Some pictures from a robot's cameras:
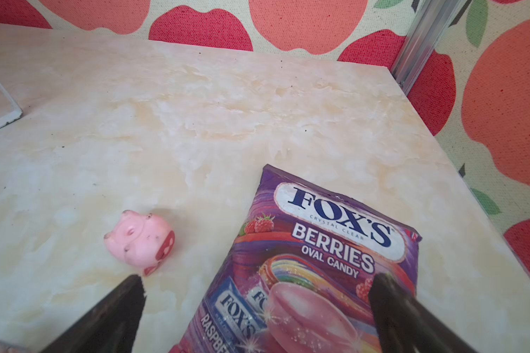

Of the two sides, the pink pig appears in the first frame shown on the left.
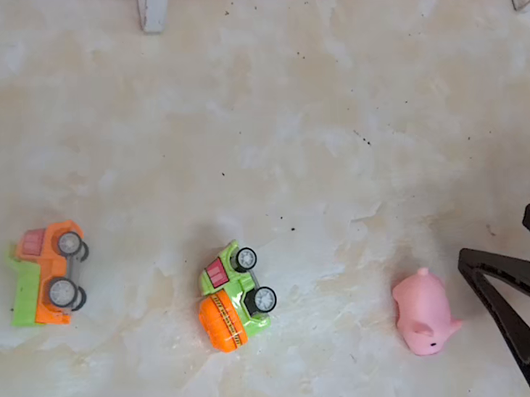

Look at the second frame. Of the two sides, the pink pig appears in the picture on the right.
